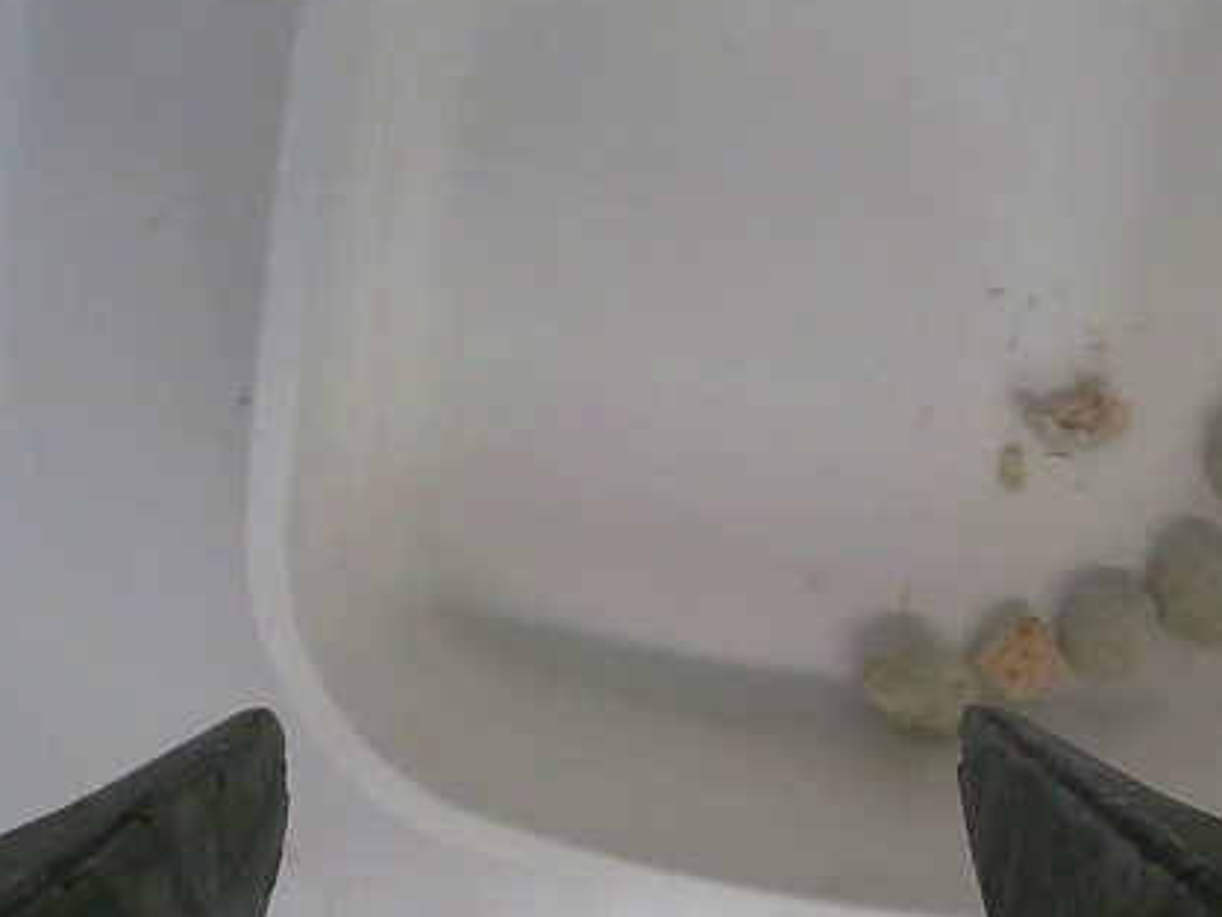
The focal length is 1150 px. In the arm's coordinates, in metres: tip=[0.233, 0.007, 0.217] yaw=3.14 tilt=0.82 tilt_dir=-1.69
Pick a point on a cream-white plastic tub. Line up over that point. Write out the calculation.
Cream-white plastic tub: at (697, 210)
Spot straight below the gripper: (549, 618)
Gap right in the picture: about 0.047 m
Gap up in the picture: about 0.124 m
Picture right, in the arm's axes = (cos(yaw), sin(yaw)) = (cos(3.14), sin(3.14)) = (-1.000, 0.002)
Picture up, in the arm's axes = (-sin(yaw), cos(yaw)) = (-0.002, -1.000)
Move = gap right * picture right + gap up * picture up = 0.047 * (-1.000, 0.002) + 0.124 * (-0.002, -1.000) = (-0.047, -0.124) m
New position = tip + move = (0.233, 0.007) + (-0.047, -0.124) = (0.186, -0.117) m
Length of the move = sqrt((-0.047)^2 + (-0.124)^2) = 0.133 m
Lined up already (within 0.02 m)? 0.133 >= 0.02, so no
